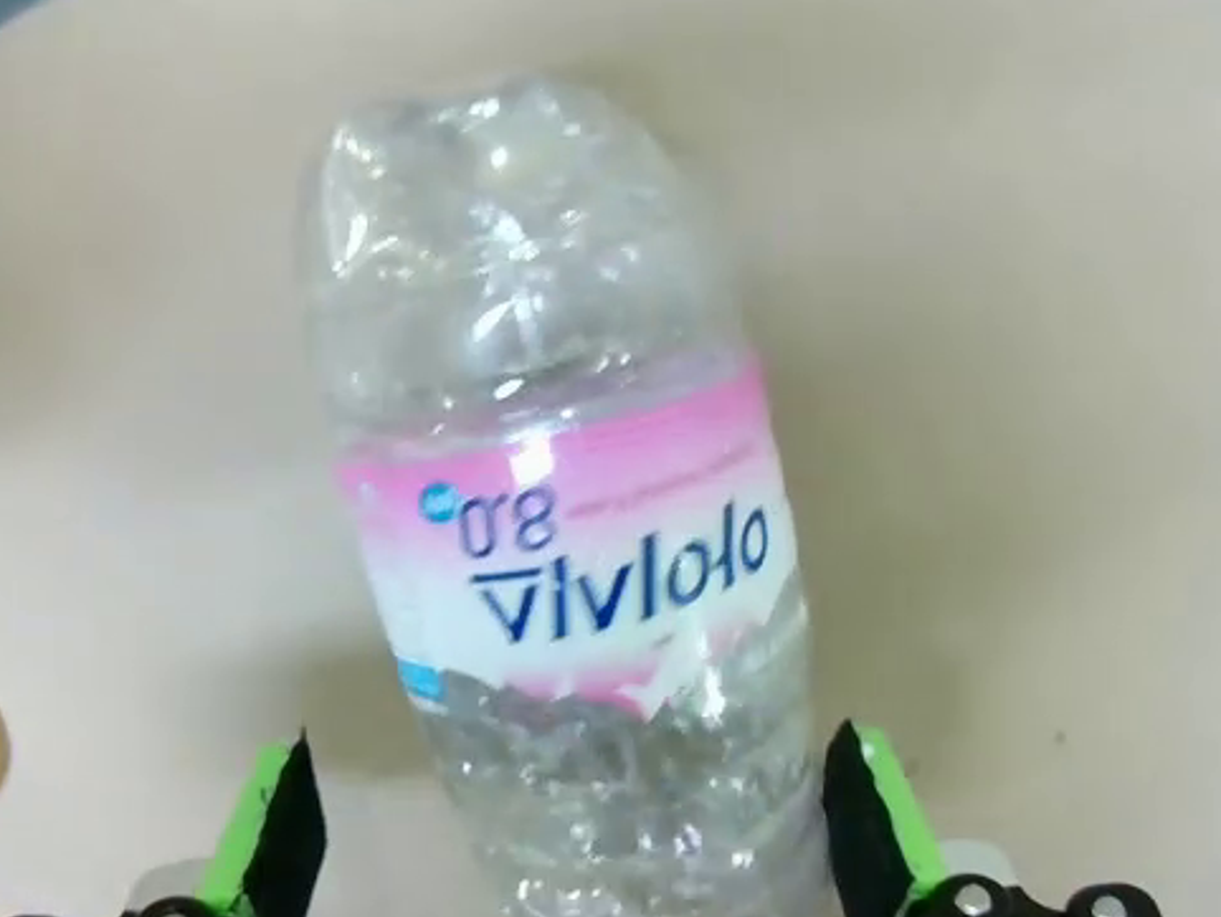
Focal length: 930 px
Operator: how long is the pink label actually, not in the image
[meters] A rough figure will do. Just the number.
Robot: 0.05
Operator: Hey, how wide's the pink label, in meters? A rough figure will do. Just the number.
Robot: 0.03
